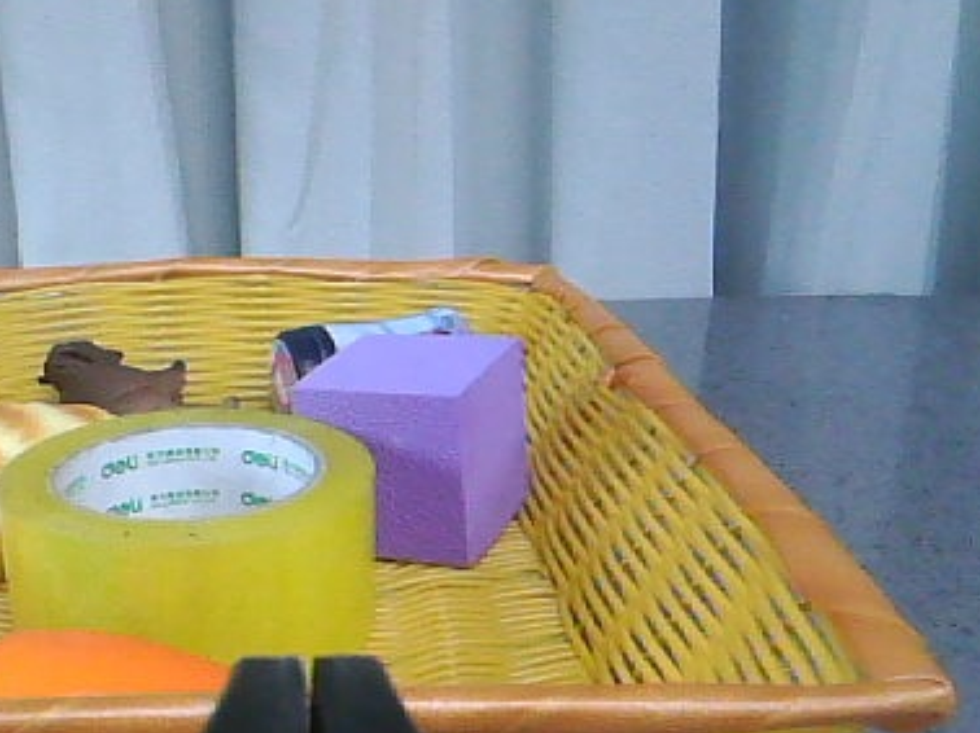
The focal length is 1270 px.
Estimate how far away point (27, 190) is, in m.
0.73
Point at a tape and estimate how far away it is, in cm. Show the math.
Location: (206, 532)
Endpoints: (3, 536), (374, 536)
Size in pixels = 374 - 3 = 371 px
Actual size ≈ 10.2 cm
Depth = focal length × actual size / size in pixels = 1270 × 10.2 / 371 = 34.9 cm
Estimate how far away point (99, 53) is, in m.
0.70
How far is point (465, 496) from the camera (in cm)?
40.0
